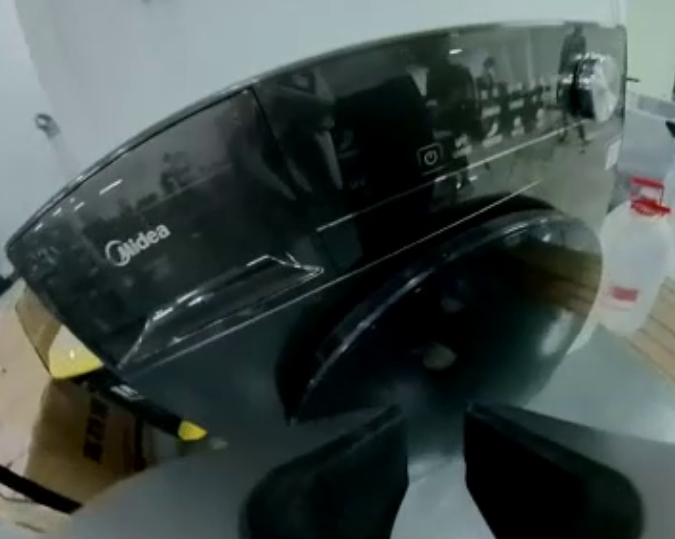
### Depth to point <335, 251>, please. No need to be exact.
Around 8 inches.

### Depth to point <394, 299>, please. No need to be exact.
Around 8 inches.

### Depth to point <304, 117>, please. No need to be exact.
Around 6 inches.

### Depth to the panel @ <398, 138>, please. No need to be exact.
Around 6 inches.

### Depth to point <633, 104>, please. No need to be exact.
Around 34 inches.

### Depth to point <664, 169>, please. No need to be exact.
Around 26 inches.

